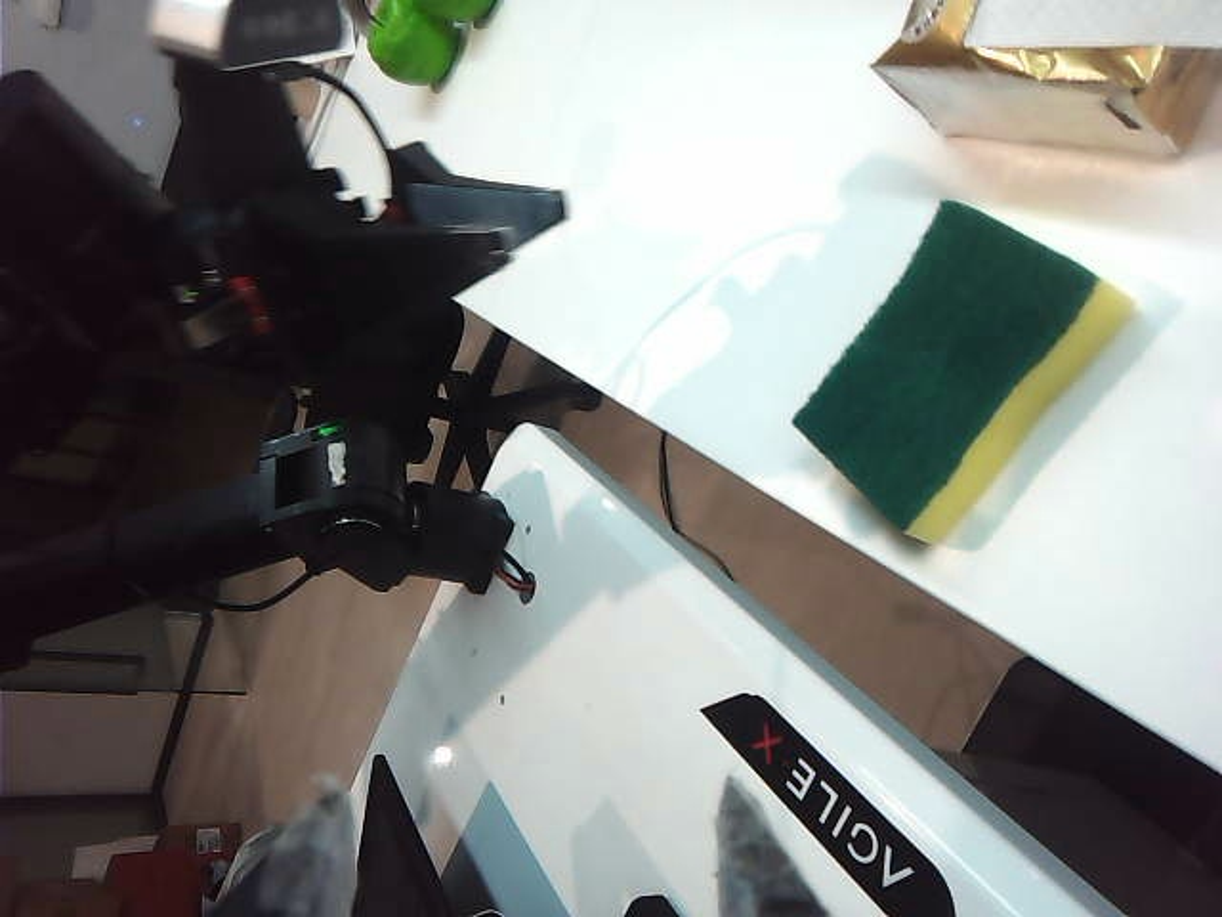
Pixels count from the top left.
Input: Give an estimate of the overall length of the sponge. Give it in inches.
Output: close to 3.9 inches
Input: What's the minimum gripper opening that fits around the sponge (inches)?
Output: Somewhere near 2.7 inches.
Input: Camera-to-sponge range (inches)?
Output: Somewhere near 11.5 inches.
